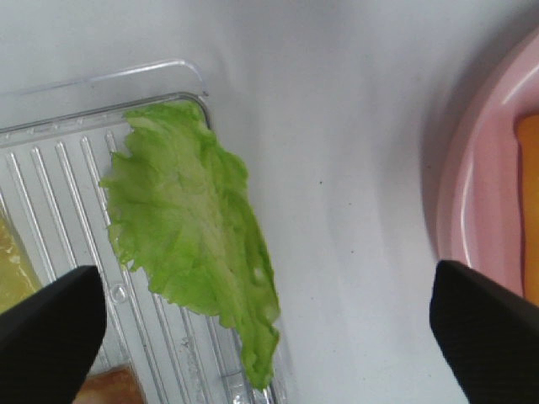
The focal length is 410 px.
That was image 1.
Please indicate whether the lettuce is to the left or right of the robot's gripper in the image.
left
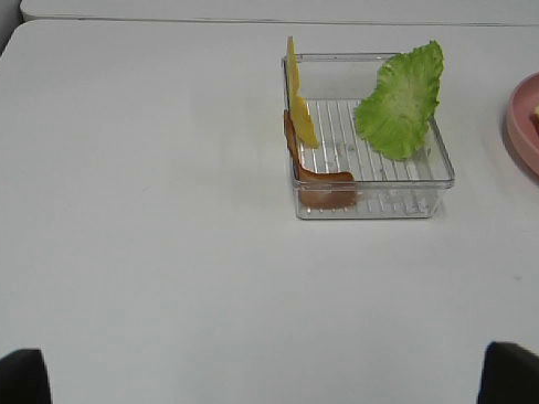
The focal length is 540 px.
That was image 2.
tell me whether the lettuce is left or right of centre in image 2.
right
